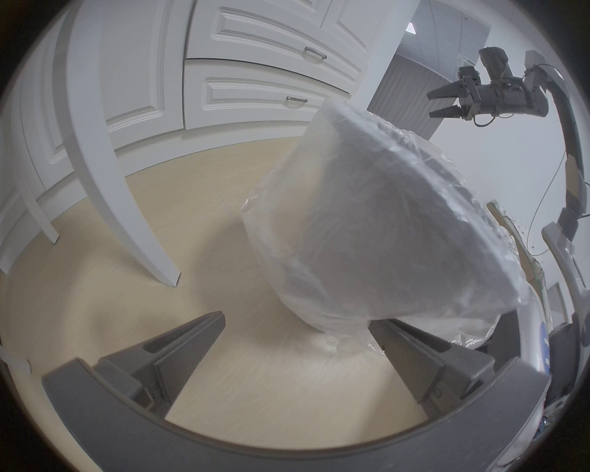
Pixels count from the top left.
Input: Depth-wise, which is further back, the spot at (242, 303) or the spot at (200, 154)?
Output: The spot at (200, 154)
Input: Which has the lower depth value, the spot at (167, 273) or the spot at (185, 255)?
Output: The spot at (167, 273)
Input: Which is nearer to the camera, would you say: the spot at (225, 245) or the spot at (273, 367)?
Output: The spot at (273, 367)
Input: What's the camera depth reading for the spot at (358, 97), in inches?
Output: About 57.5 inches
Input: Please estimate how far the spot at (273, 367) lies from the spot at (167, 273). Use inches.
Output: About 7.5 inches
